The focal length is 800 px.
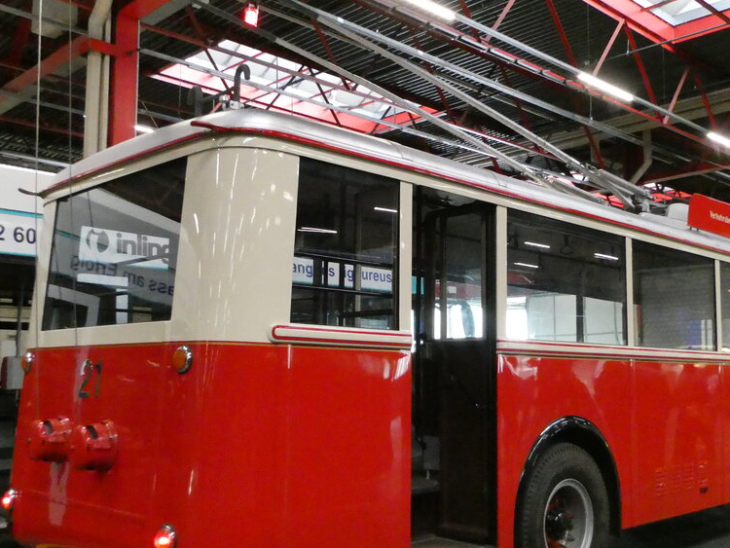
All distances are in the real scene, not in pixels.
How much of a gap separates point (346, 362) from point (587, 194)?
3.06 meters

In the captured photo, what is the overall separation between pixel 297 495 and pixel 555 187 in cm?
365

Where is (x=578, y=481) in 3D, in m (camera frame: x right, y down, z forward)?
(1.47, 1.43, 5.49)

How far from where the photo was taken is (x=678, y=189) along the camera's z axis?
23.0 metres

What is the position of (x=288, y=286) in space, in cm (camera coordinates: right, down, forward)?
(-37, 6, 386)

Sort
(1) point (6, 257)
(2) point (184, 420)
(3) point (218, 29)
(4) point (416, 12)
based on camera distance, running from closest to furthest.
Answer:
(2) point (184, 420) → (1) point (6, 257) → (4) point (416, 12) → (3) point (218, 29)

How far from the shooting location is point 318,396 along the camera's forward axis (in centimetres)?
389

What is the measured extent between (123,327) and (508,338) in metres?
2.34

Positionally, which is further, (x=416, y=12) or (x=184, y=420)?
(x=416, y=12)

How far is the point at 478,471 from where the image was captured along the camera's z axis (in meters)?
4.99

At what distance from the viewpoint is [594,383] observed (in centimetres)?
568

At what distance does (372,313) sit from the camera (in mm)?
4273

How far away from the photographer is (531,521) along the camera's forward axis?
5006 mm

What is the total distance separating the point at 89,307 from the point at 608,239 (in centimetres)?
371

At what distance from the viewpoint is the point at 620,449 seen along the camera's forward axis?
584 cm

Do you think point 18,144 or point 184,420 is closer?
point 184,420

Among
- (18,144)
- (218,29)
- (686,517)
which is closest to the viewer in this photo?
(686,517)

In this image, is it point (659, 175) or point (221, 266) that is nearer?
point (221, 266)

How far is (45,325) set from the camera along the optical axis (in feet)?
16.1

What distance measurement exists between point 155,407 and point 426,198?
2184 mm

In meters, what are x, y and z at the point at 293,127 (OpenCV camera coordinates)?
(-0.35, -0.71, 3.96)

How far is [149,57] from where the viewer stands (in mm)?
13608

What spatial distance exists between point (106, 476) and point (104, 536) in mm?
294
